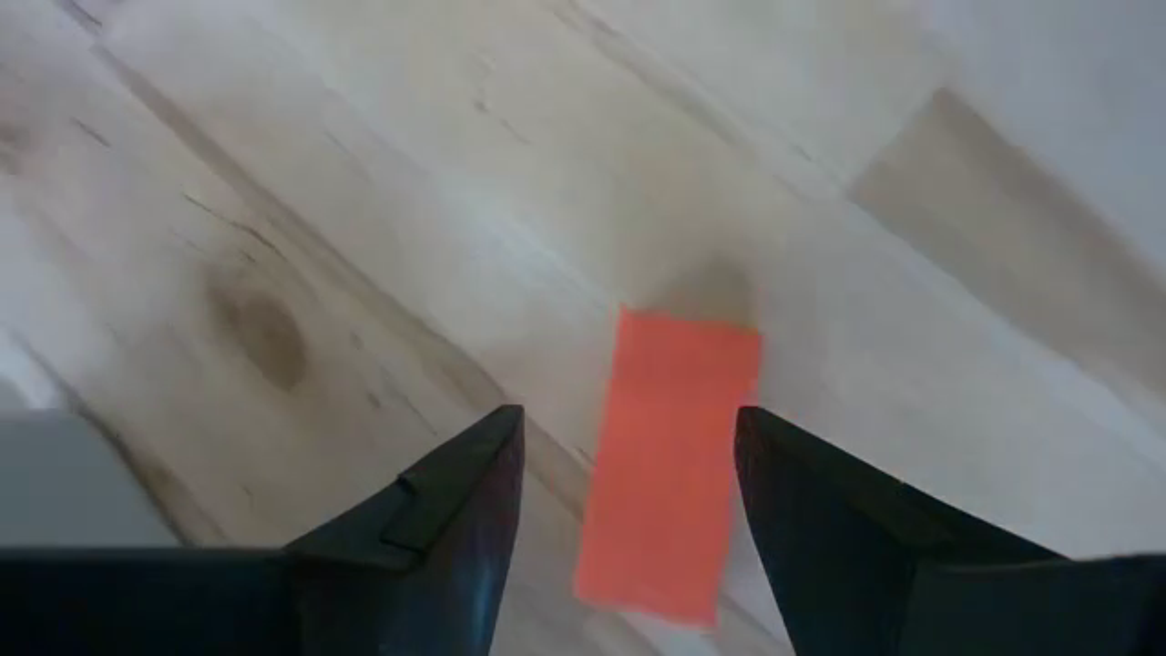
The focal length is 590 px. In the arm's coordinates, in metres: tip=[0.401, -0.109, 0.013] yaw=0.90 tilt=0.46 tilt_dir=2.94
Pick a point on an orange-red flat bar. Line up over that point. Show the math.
Orange-red flat bar: at (667, 461)
Going straight down, the gripper lands at: (648, 430)
Offset right in the image ≈ 0.004 m
Offset up in the image ≈ -0.006 m
Image right, in the arm's axes = (cos(yaw), sin(yaw)) = (cos(0.90), sin(0.90)) = (0.622, 0.783)
Image up, in the arm's axes = (-sin(yaw), cos(yaw)) = (-0.783, 0.622)
Move = offset right × image right + offset up × image up = 0.004 × (0.622, 0.783) + (-0.006) × (-0.783, 0.622) = (0.007, -0.001) m
Goal = tip + move = (0.401, -0.109) + (0.007, -0.001) = (0.408, -0.110) m
Distance to move = √(0.007² + (-0.001)²) = 0.007 m
Lined up before moving (within 0.02 m)? 0.007 < 0.02, so yes
